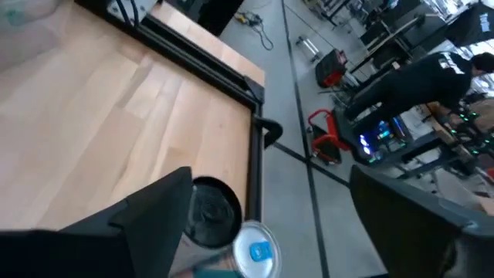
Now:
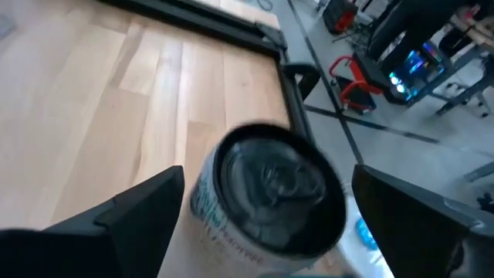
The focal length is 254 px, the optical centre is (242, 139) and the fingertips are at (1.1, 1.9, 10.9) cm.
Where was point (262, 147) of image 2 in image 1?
[207, 191]
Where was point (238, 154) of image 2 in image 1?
[195, 192]
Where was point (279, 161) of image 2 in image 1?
[213, 201]
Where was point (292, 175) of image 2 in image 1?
[217, 210]
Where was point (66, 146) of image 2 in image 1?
[72, 150]
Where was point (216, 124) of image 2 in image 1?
[190, 153]
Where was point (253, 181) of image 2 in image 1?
[196, 208]
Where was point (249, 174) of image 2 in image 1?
[195, 204]
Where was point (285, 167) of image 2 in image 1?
[214, 205]
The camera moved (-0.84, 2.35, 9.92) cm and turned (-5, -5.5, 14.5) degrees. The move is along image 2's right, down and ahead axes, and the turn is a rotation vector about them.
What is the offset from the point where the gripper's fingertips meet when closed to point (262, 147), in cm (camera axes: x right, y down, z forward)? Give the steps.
Match in image 1: (207, 191)
Lens distortion: small
Without the rotation = (207, 191) rotated by (5, 5.5, -14.5) degrees = (243, 172)
Parallax in y = 172 - 147 = 25 px
Pixels from centre = 172 - 139 = 33 px
Depth = (focal length * move down - pixels from centre * move ahead) / parallax = (254 * 2.35 - 33 * 9.92) / 25 = (596.9 - 327.36) / 25 = 269.54 / 25 = 10.8 cm
Right of the camera = (x - centre x) * depth / focal length = (262 - 242) * 10.8 / 254 = 0.9 cm
Down from the camera = (y - centre y) * depth / focal length = (147 - 139) * 10.8 / 254 = 0.3 cm
From the fingertips = (right, down, depth) - fingertips = (0.9, 0.3, 10.8) - (1.1, 1.9, 10.9) = (-0.2, -1.6, -0.1) cm
If I closed now, would that point be between the fingertips? maybe
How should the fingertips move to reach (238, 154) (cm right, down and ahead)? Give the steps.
Match in image 1: (195, 192)
Lens distortion: small, but there's too little parallax to triangulate reliably
Depth by eye ≈ 9.7 cm
Right of the camera = (x - centre x) * depth / focal length = (238 - 242) * 9.7 / 254 = -0.2 cm
Down from the camera = (y - centre y) * depth / focal length = (154 - 139) * 9.7 / 254 = 0.6 cm
From the fingertips = (right, down, depth) - fingertips = (-0.2, 0.6, 9.7) - (1.1, 1.9, 10.9) = (-1.3, -1.3, -1.2) cm
If I closed now, would that point be between the fingertips? maybe
